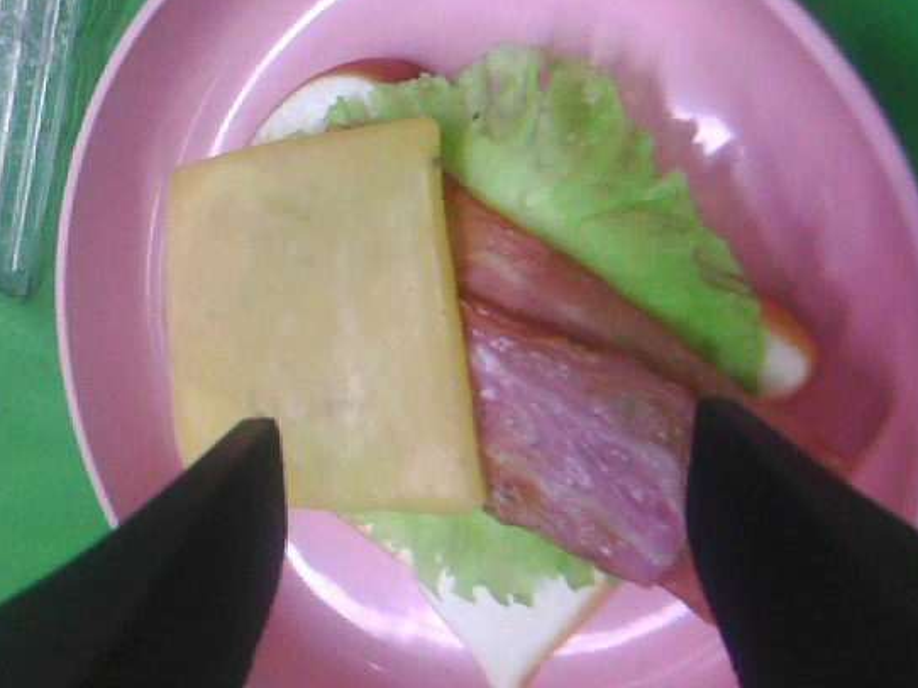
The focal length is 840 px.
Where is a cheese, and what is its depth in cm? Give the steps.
Location: (312, 316)
Endpoints: (288, 139), (336, 509)
Size in pixels = √((336 − 288)² + (509 − 139)²) = 373 px
Physical size ≈ 8.5 cm
Depth = focal length × physical size ÷ size in pixels = 840 × 8.5 ÷ 373 = 19.1 cm
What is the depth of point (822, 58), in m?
0.142
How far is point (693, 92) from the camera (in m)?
0.173
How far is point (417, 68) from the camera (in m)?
0.196
